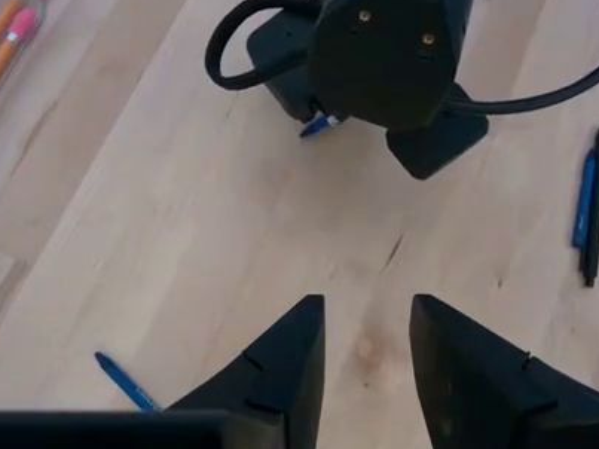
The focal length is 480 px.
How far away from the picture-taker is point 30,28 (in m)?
0.396

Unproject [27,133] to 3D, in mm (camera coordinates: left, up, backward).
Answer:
(207, 70, -379)

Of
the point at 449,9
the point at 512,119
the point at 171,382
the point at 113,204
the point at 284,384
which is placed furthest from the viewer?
the point at 512,119

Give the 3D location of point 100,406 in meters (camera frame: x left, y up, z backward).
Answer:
(0.140, -0.128, -0.340)

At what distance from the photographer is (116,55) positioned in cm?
39.7

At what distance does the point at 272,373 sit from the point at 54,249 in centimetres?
34.1

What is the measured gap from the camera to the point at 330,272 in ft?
1.215

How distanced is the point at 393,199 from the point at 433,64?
0.660ft

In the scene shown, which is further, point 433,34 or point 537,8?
point 537,8

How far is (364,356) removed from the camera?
14.12 inches

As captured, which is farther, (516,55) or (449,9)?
(516,55)

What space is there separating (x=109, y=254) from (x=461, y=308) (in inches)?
10.71

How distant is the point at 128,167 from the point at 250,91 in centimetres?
11.4

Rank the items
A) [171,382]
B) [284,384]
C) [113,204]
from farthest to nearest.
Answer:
[113,204]
[171,382]
[284,384]

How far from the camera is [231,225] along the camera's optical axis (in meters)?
0.373

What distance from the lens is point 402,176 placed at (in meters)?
0.391

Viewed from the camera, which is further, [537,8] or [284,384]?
[537,8]

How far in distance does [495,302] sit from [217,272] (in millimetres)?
219

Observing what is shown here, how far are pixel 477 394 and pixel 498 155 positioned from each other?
370 mm

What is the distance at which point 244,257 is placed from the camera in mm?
369

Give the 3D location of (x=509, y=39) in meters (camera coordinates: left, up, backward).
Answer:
(-0.188, 0.165, -0.424)

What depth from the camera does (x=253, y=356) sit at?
0.075 m

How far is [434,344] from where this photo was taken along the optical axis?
0.087 meters
